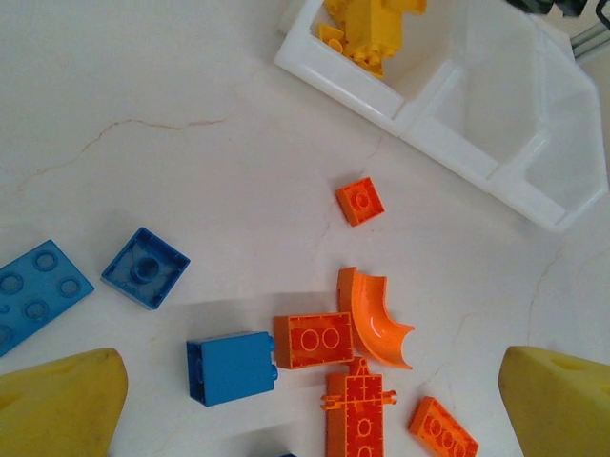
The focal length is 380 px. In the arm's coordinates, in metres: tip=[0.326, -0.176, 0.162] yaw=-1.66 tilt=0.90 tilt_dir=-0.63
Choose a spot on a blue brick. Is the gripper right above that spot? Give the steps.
Blue brick: at (232, 367)
Where the gripper would land: (174, 354)
Offset right in the image ~ 0.023 m
Offset up in the image ~ -0.007 m
Image right, in the arm's axes = (cos(yaw), sin(yaw)) = (cos(-1.66), sin(-1.66)) = (-0.089, -0.996)
Image up, in the arm's axes = (-sin(yaw), cos(yaw)) = (0.996, -0.089)
Move = offset right * image right + offset up * image up = 0.023 * (-0.089, -0.996) + (-0.007) * (0.996, -0.089) = (-0.009, -0.022) m
Target = tip + move = (0.326, -0.176) + (-0.009, -0.022) = (0.317, -0.198) m
Length of the move = sqrt((-0.009)**2 + (-0.022)**2) = 0.024 m
Lined up (within 0.02 m)? 0.024 >= 0.02, so no
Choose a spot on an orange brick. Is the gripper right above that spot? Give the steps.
Orange brick: at (315, 340)
Where the gripper would land: (174, 354)
Offset right in the image ~ 0.082 m
Offset up in the image ~ 0.007 m
Image right, in the arm's axes = (cos(yaw), sin(yaw)) = (cos(-1.66), sin(-1.66)) = (-0.089, -0.996)
Image up, in the arm's axes = (-sin(yaw), cos(yaw)) = (0.996, -0.089)
Move = offset right * image right + offset up * image up = 0.082 * (-0.089, -0.996) + 0.007 * (0.996, -0.089) = (0.000, -0.082) m
Target = tip + move = (0.326, -0.176) + (0.000, -0.082) = (0.326, -0.258) m
Length of the move = sqrt(0.000**2 + (-0.082)**2) = 0.082 m
Lined up (within 0.02 m)? 0.082 >= 0.02, so no
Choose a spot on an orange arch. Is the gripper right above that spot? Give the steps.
Orange arch: at (376, 319)
Where the gripper would land: (174, 354)
Offset right in the image ~ 0.139 m
Offset up in the image ~ 0.021 m
Image right, in the arm's axes = (cos(yaw), sin(yaw)) = (cos(-1.66), sin(-1.66)) = (-0.089, -0.996)
Image up, in the arm's axes = (-sin(yaw), cos(yaw)) = (0.996, -0.089)
Move = offset right * image right + offset up * image up = 0.139 * (-0.089, -0.996) + 0.021 * (0.996, -0.089) = (0.009, -0.140) m
Target = tip + move = (0.326, -0.176) + (0.009, -0.140) = (0.335, -0.316) m
Length of the move = sqrt(0.009**2 + (-0.140)**2) = 0.140 m
Lined up (within 0.02 m)? 0.140 >= 0.02, so no
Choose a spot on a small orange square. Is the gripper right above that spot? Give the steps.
Small orange square: at (360, 201)
Where the gripper would land: (174, 354)
Offset right in the image ~ 0.132 m
Offset up in the image ~ 0.113 m
Image right, in the arm's axes = (cos(yaw), sin(yaw)) = (cos(-1.66), sin(-1.66)) = (-0.089, -0.996)
Image up, in the arm's axes = (-sin(yaw), cos(yaw)) = (0.996, -0.089)
Move = offset right * image right + offset up * image up = 0.132 * (-0.089, -0.996) + 0.113 * (0.996, -0.089) = (0.101, -0.142) m
Target = tip + move = (0.326, -0.176) + (0.101, -0.142) = (0.427, -0.318) m
Length of the move = sqrt(0.101**2 + (-0.142)**2) = 0.174 m
Lined up (within 0.02 m)? 0.174 >= 0.02, so no
